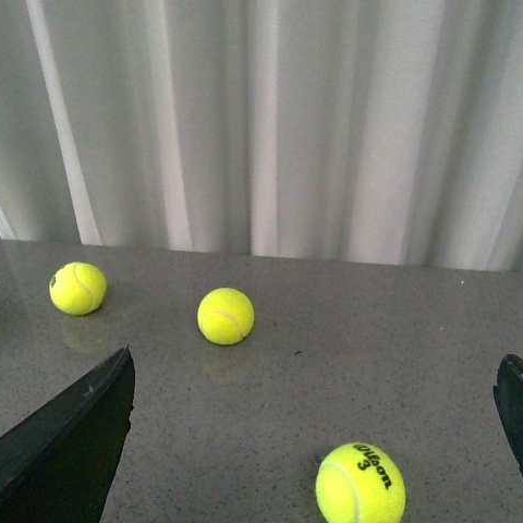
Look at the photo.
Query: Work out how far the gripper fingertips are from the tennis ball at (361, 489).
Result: The tennis ball at (361, 489) is 0.244 m away.
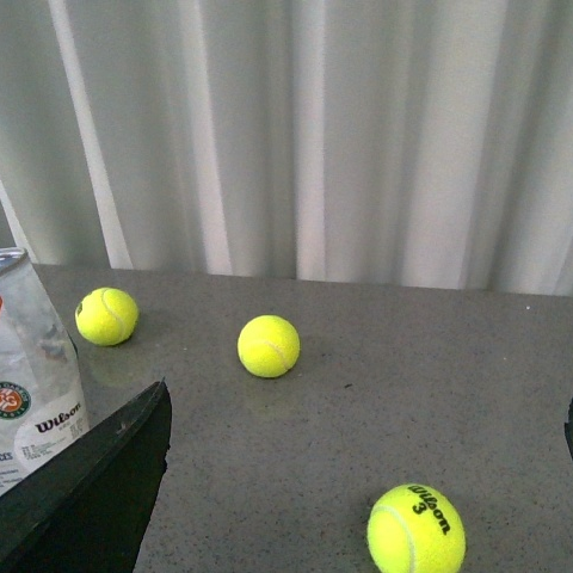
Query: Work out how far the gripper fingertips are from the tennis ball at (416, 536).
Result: The tennis ball at (416, 536) is 0.243 m away.
